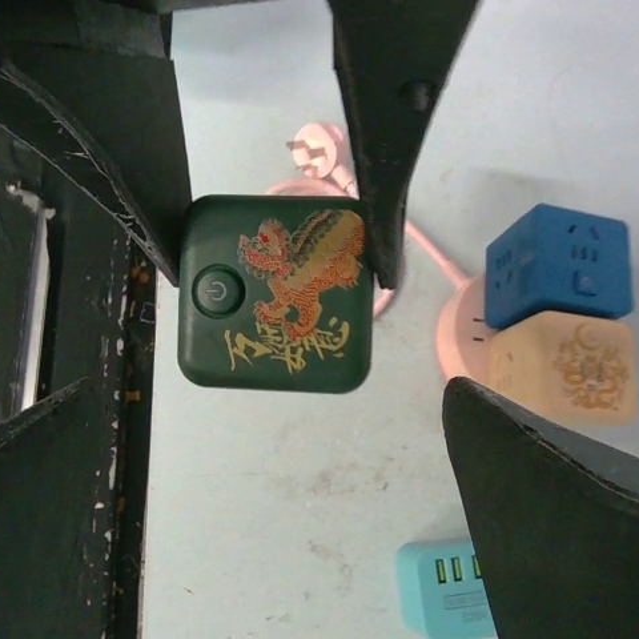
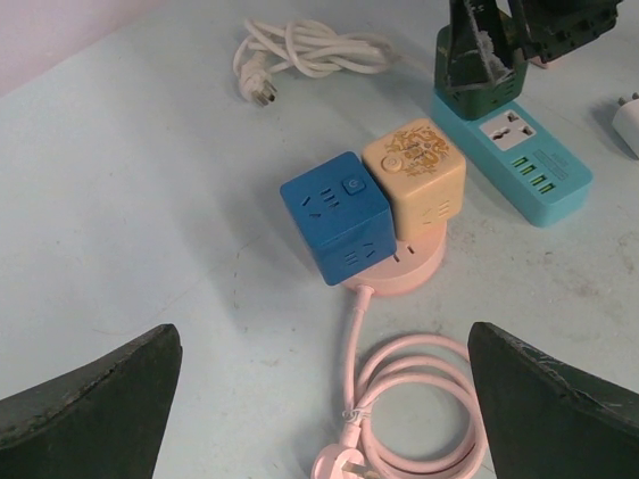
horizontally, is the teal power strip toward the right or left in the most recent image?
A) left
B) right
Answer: B
